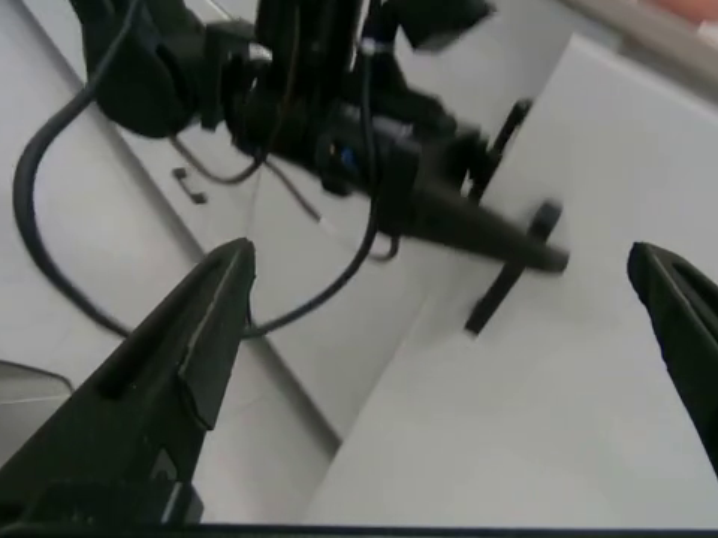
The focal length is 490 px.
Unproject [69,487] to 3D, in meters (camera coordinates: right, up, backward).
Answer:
(-0.035, -0.027, -0.063)

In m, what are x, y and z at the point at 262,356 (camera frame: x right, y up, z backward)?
(-0.185, -0.169, -0.973)

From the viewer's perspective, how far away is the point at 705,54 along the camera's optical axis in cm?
29.2

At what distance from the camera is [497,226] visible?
221mm

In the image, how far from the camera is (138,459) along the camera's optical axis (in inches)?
2.82

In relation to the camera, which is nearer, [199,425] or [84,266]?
[199,425]

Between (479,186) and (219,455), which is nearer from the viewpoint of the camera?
(479,186)

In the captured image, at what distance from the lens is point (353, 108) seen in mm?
267

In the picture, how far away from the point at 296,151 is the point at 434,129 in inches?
3.13

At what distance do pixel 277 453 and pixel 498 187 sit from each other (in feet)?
2.313

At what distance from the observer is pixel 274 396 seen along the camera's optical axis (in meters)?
0.916

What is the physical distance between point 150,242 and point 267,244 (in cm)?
42.8

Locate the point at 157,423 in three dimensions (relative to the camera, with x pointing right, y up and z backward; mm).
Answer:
(-31, -24, -78)

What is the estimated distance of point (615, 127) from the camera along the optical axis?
0.240 metres

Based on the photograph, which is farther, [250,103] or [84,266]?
[84,266]

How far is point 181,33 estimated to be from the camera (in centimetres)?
28.4

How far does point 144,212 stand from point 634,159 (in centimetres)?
111.5

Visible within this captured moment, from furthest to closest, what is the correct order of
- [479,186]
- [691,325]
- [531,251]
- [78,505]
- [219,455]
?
[219,455] > [479,186] > [531,251] > [691,325] > [78,505]

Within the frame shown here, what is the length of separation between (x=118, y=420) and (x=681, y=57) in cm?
37.5

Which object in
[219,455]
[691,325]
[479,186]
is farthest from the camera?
[219,455]

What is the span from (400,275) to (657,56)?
34.6 centimetres

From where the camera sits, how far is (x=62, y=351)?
34.34 inches

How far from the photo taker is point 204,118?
0.978 ft
